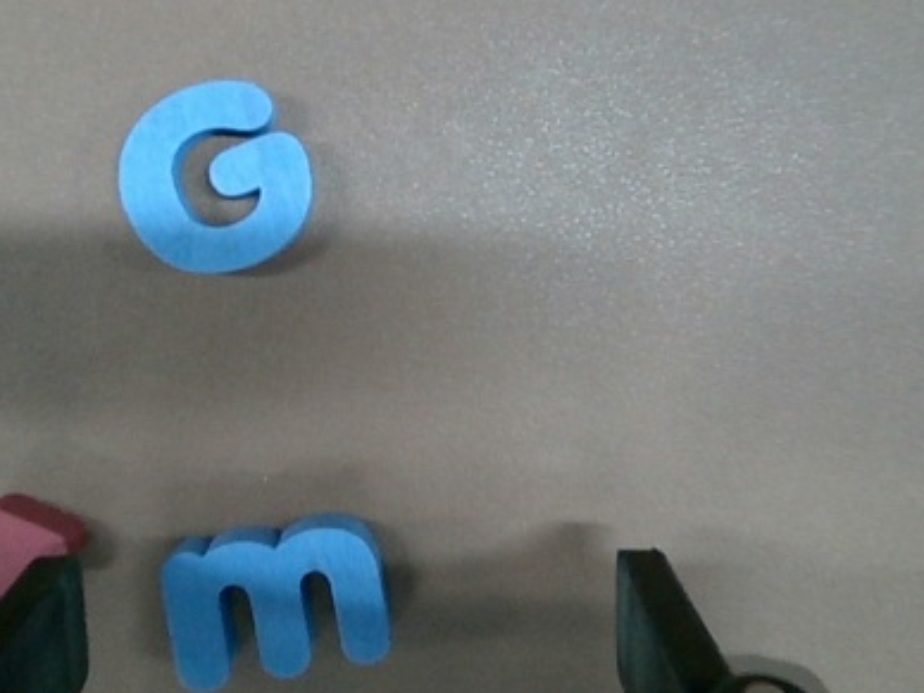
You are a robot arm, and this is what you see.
Q: Width of the blue letter at pixel (x=267, y=170) greater than 2.5 in? Format: JSON
A: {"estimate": false}
Q: Depth of the blue letter at pixel (x=267, y=170) from the viewer? Answer in inches. A rough figure will do. Format: JSON
A: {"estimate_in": 6}
